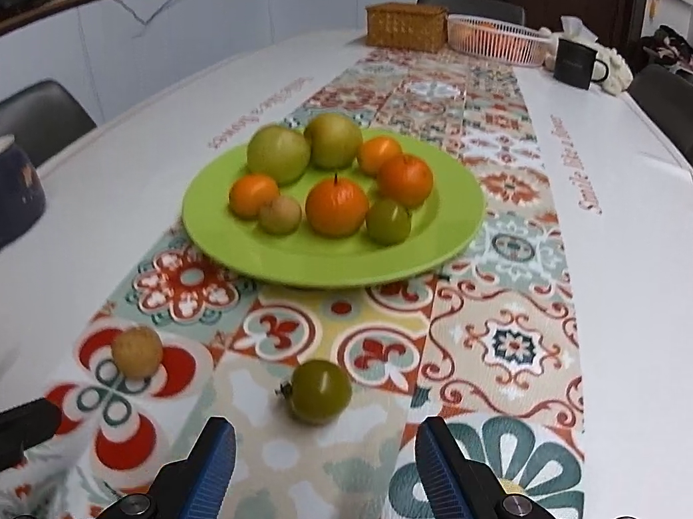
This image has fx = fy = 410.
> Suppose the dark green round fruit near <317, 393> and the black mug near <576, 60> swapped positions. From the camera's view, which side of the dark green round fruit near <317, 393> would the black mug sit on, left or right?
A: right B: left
B
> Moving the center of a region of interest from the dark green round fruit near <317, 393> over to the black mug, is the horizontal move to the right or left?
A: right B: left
A
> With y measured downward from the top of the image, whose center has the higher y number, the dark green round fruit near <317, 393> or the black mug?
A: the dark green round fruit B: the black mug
A
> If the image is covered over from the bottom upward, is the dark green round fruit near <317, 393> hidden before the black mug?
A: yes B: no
A
